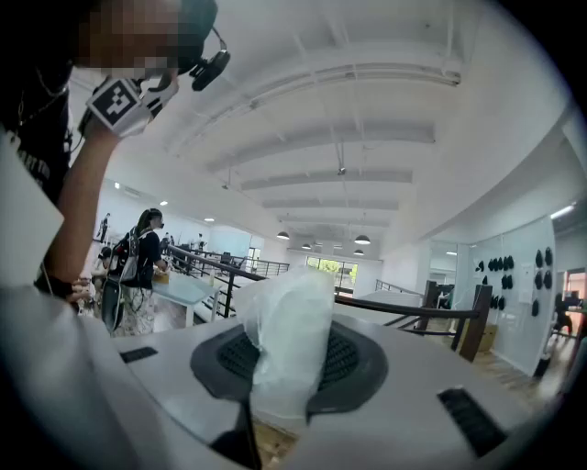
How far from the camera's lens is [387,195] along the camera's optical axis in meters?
3.803

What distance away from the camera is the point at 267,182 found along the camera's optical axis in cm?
438.9

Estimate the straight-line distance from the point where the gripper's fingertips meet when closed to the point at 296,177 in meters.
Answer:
4.282

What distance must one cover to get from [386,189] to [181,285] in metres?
5.009

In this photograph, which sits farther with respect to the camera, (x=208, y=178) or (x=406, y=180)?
(x=208, y=178)

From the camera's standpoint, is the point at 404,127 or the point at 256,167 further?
the point at 256,167

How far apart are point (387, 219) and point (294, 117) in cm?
509.9

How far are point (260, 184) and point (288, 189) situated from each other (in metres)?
0.974

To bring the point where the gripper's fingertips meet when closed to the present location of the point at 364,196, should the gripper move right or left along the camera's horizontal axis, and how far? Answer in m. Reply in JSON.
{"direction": "right", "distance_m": 2.342}

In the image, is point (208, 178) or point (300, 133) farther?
point (208, 178)

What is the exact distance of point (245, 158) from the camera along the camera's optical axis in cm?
306.1

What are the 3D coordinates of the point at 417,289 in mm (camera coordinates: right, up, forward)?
(2959, -1252, 2545)

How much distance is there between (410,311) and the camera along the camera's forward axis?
0.918 metres

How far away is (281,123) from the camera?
7.052 feet

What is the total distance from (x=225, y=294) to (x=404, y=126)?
12.674ft

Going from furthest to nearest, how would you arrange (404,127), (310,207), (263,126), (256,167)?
1. (310,207)
2. (256,167)
3. (263,126)
4. (404,127)

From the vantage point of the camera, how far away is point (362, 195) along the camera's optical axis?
4169mm

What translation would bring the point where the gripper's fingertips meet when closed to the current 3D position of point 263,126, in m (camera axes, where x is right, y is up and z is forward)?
(-0.576, 2.191, 2.112)

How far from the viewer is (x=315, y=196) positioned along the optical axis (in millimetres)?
4956

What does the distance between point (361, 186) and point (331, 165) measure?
1211 millimetres

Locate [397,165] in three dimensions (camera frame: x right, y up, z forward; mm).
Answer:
(2383, 1650, 2546)

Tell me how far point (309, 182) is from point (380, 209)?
102.44 inches

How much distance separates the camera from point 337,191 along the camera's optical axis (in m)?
4.260

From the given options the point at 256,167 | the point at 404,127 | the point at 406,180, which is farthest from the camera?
the point at 256,167

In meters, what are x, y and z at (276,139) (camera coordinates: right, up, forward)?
(-0.365, 2.051, 2.529)

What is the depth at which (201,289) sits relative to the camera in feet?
4.604
